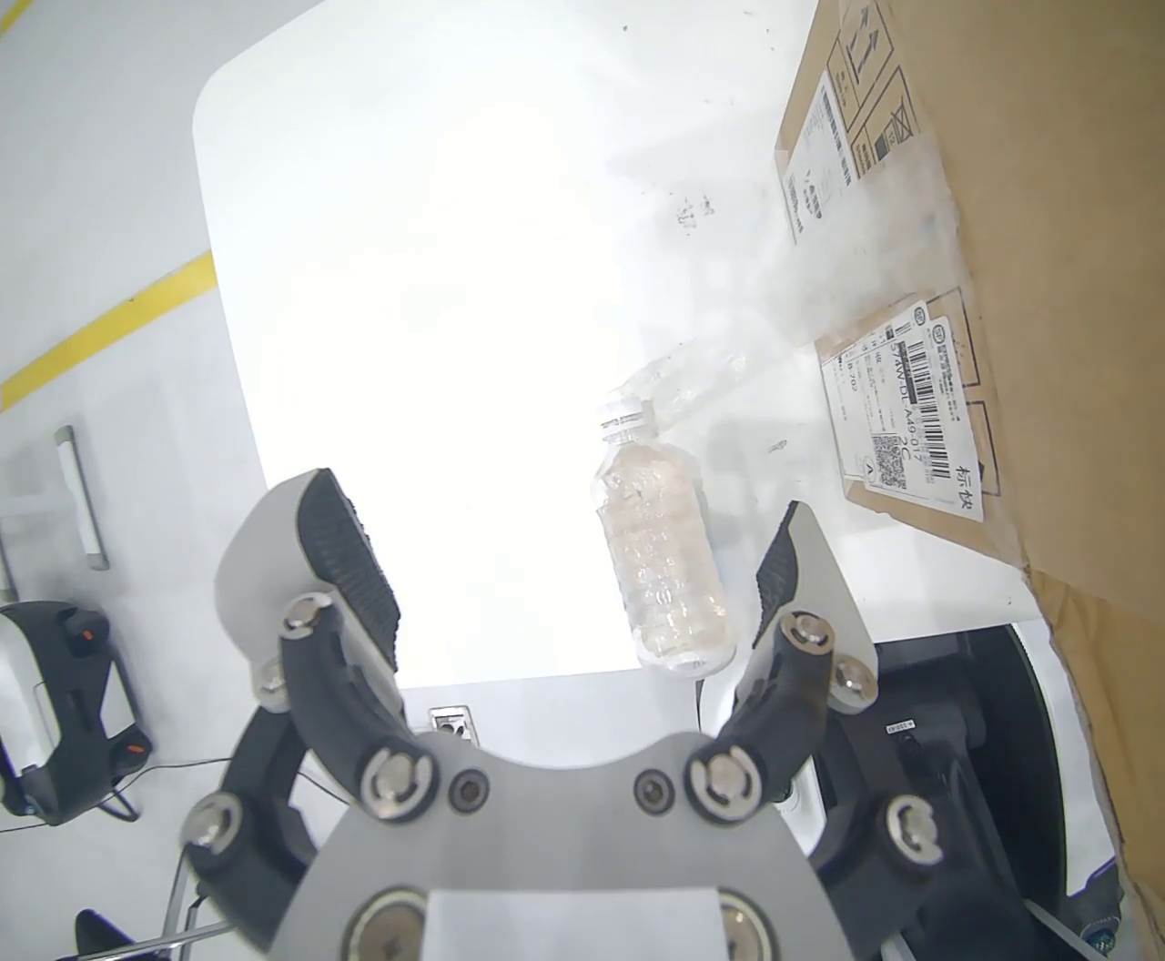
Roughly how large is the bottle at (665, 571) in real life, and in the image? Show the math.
Real size: about 18.8 cm
Edge pixels: (620, 397), (693, 679)
Apparent size = sqrt((693 - 620)^2 + (679 - 397)^2) = 291 px
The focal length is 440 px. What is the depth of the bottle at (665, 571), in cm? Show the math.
Distance = focal length * real size / apparent size = 440 * 18.8 / 291 = 28.4 cm
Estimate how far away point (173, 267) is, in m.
1.14
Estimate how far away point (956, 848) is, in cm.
55.2
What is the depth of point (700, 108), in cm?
28.4
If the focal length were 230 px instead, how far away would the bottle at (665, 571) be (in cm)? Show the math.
Distance = focal length * real size / apparent size = 230 * 18.8 / 291 = 14.9 cm
